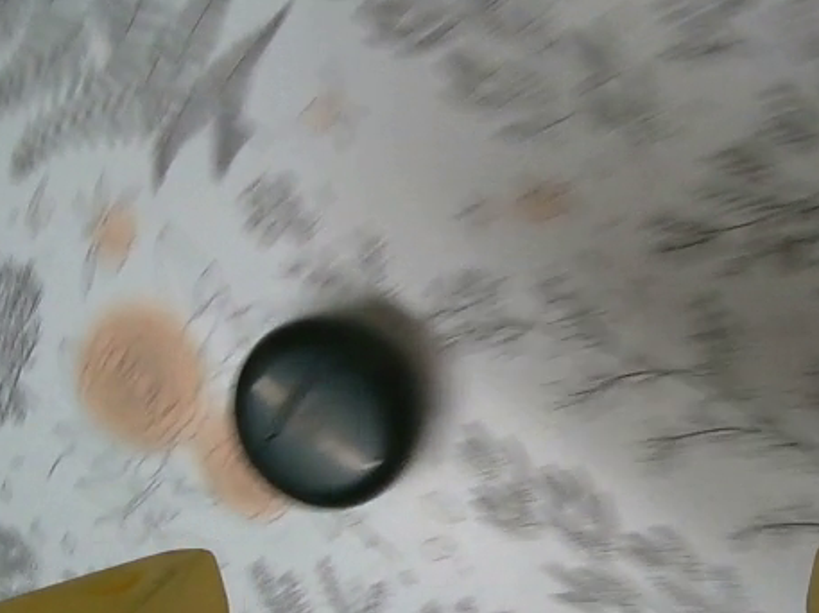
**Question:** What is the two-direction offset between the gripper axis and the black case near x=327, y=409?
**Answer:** Left: 4.5 centimetres; down: 2.2 centimetres.

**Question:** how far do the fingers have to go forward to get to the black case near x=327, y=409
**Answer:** Roughly 7.5 centimetres.

